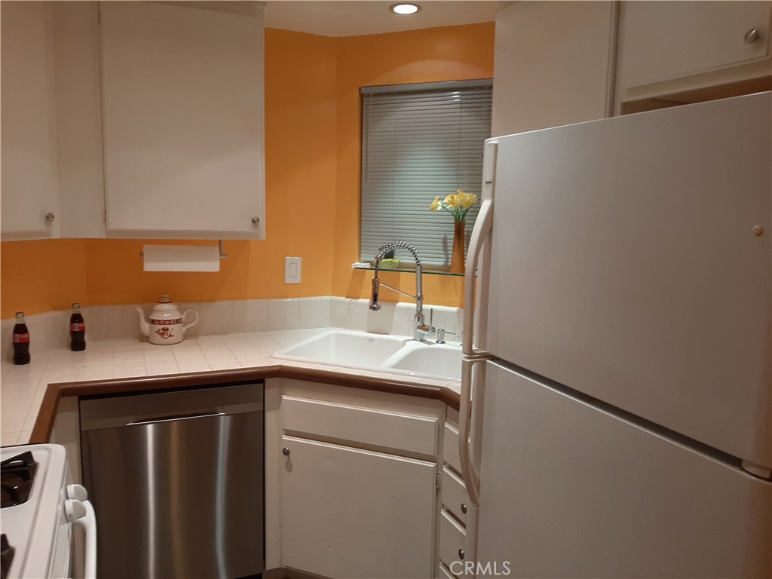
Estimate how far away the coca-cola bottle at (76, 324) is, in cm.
236.6
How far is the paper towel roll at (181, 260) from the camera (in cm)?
231.8
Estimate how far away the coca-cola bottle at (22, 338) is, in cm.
215.1
